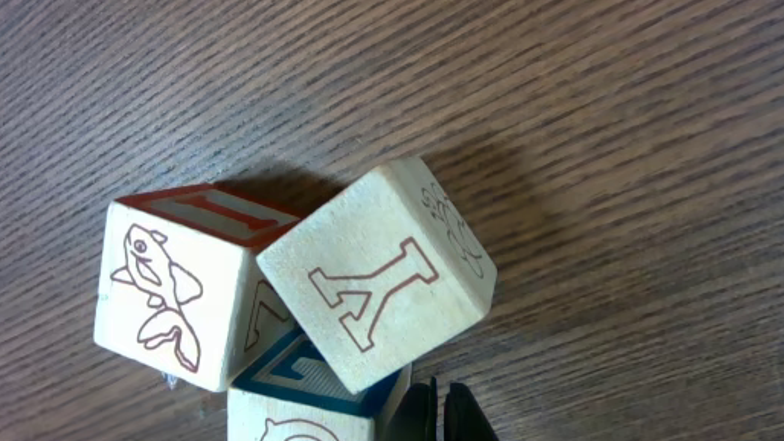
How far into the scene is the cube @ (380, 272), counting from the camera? That's 0.082 meters.
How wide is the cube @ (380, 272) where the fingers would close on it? 0.035 meters or so.
